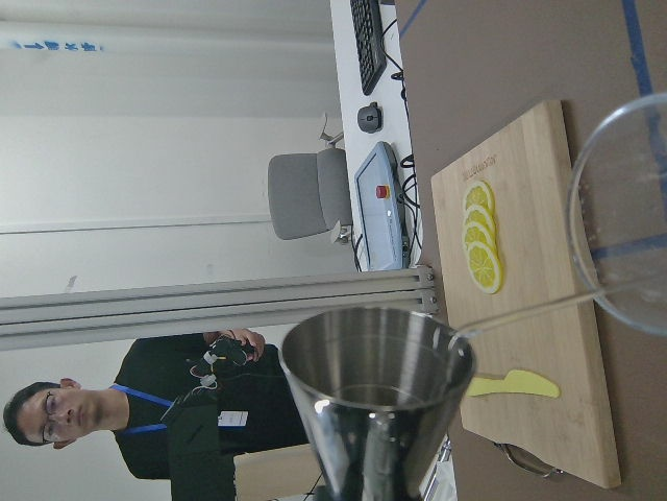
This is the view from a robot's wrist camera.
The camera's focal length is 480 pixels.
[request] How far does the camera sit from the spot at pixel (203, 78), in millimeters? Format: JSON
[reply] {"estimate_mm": 2755}
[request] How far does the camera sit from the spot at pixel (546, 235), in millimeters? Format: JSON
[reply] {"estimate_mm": 439}
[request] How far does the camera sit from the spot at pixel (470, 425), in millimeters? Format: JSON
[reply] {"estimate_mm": 592}
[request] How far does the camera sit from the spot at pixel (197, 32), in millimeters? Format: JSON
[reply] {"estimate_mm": 2399}
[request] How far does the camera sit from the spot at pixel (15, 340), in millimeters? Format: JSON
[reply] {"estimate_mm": 568}
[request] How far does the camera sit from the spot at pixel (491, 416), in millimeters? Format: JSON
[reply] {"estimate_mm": 545}
